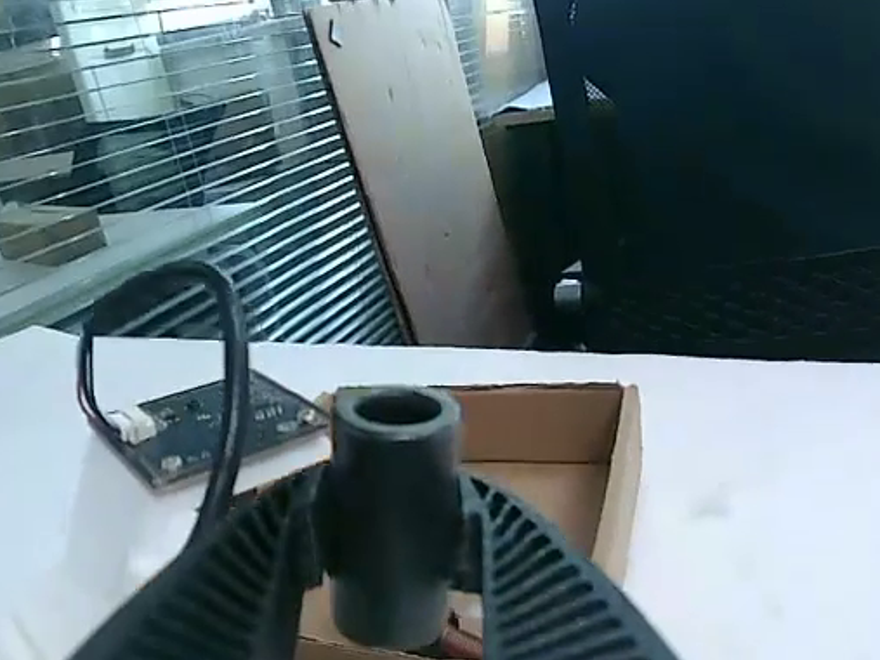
[INFO] the upright sleeve grasp width: 22 mm.
[INFO] depth to the upright sleeve: 110 mm.
[INFO] the upright sleeve span: 41 mm.
